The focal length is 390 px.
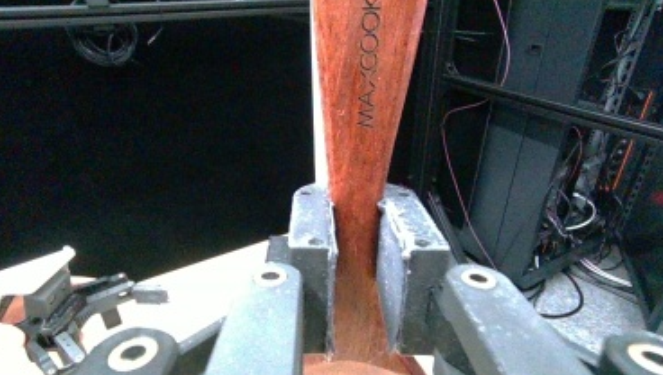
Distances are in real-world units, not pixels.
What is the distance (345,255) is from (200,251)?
47.53 inches

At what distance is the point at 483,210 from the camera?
1.44 meters

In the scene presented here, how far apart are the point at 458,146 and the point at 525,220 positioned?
32.7 cm

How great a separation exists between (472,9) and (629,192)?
95.3cm

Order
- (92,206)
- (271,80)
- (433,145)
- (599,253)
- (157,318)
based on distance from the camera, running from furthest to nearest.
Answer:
(599,253)
(433,145)
(271,80)
(92,206)
(157,318)

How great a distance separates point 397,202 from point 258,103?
3.611ft

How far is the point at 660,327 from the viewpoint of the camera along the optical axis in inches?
50.12

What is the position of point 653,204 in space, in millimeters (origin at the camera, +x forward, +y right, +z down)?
(1363, 1081, 58)

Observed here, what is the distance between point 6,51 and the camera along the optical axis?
777 millimetres

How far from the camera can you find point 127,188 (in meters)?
1.02

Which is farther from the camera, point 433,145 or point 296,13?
point 433,145

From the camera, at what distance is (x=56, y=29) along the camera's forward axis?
2.649 feet

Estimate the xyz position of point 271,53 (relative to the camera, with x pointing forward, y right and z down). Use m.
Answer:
(1.094, -0.171, -0.378)

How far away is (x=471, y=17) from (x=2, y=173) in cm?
134.5

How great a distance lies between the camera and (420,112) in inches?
49.25

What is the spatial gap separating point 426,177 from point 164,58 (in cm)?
89.2

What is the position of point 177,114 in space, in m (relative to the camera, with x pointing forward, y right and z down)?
(1.020, -0.410, -0.194)

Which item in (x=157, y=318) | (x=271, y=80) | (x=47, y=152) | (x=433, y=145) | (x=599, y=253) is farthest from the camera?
(x=599, y=253)

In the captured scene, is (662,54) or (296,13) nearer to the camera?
(296,13)

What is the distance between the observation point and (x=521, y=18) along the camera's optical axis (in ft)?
3.85

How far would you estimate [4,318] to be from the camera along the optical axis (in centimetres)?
35.4

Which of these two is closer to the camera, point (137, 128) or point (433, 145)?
point (137, 128)

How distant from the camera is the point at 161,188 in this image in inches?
42.11
